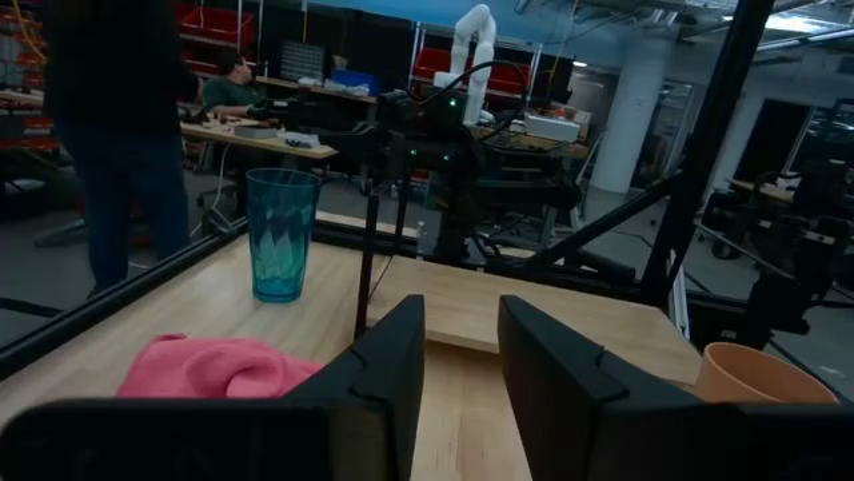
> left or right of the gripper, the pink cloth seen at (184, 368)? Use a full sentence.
In the photo, the pink cloth is found to the left of the gripper.
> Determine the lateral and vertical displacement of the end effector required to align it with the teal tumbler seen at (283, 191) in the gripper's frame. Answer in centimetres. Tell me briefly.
You'd move 17.8 cm to the left and 5.5 cm down.
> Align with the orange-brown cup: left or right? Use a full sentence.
To grasp the orange-brown cup, the jaws have to slide right.
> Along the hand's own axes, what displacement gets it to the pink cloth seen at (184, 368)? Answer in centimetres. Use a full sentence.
It's 21.7 cm to the left, 16.5 cm down and 20.6 cm forward in the gripper's frame.
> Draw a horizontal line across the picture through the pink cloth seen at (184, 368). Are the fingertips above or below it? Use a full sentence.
In the picture, the fingertips are above the pink cloth seen at (184, 368).
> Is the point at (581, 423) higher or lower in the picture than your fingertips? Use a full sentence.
In the picture, the point at (581, 423) appears lower than the fingertips.
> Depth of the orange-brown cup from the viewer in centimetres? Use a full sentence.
Along the camera's viewing axis, the orange-brown cup is 37.2 cm out.
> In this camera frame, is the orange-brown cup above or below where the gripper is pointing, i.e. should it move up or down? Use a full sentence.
For the jaws to point directly at the orange-brown cup, the camera frame direction is down.
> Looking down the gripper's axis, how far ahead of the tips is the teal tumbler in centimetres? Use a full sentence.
The forward offset of the teal tumbler from the gripper's fingertips along the tool axis is 38.4 cm.
